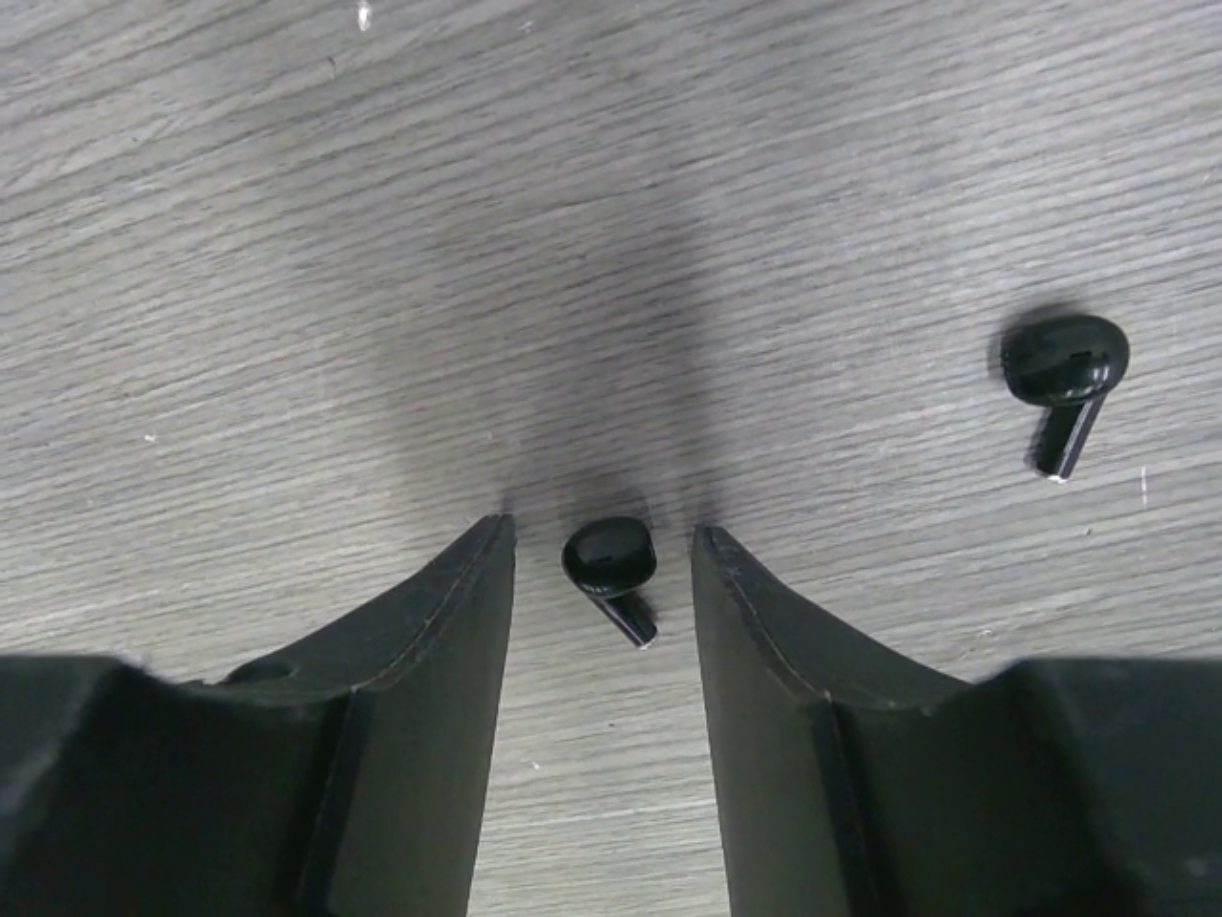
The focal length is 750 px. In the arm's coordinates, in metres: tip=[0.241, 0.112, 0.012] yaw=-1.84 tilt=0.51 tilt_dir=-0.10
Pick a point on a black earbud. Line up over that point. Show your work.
Black earbud: pixel (608, 558)
Spot straight below the gripper: (599, 547)
Offset right in the image ≈ 0.002 m
Offset up in the image ≈ -0.001 m
Image right, in the arm's axes = (cos(yaw), sin(yaw)) = (cos(-1.84), sin(-1.84)) = (-0.266, -0.964)
Image up, in the arm's axes = (-sin(yaw), cos(yaw)) = (0.964, -0.266)
Move = offset right × image right + offset up × image up = 0.002 × (-0.266, -0.964) + (-0.001) × (0.964, -0.266) = (-0.001, -0.002) m
Target = tip + move = (0.241, 0.112) + (-0.001, -0.002) = (0.240, 0.110) m
Distance to move = √((-0.001)² + (-0.002)²) = 0.002 m
Lined up already (within 0.02 m)? 0.002 < 0.02, so yes
